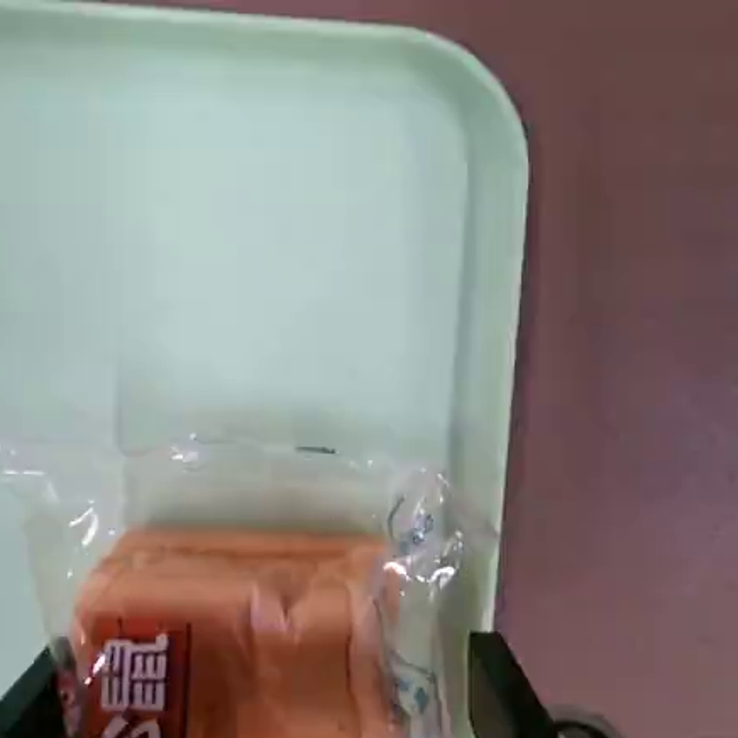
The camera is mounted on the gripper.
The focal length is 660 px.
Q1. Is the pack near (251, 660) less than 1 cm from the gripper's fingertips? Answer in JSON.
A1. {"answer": false}

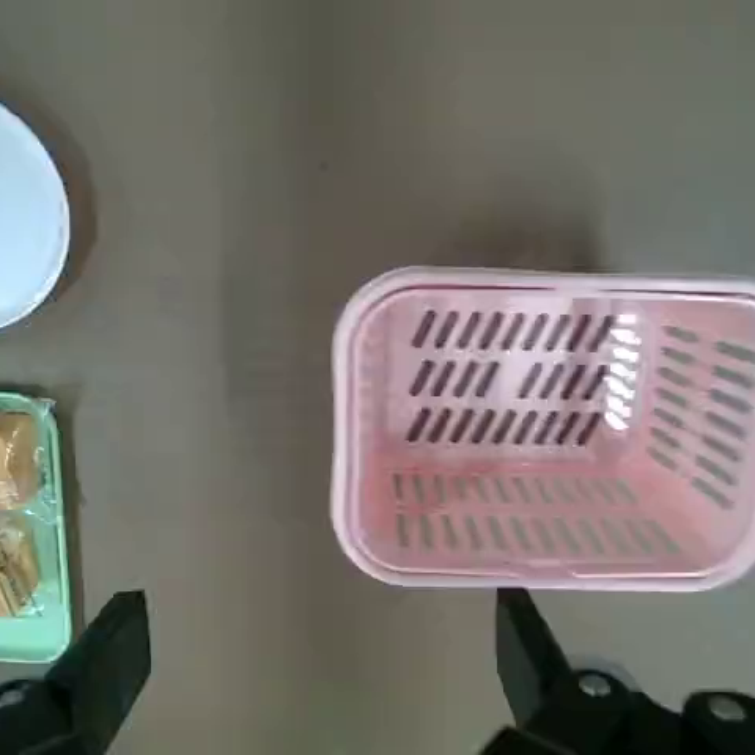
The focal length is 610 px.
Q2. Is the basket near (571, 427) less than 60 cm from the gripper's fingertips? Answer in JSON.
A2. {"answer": true}

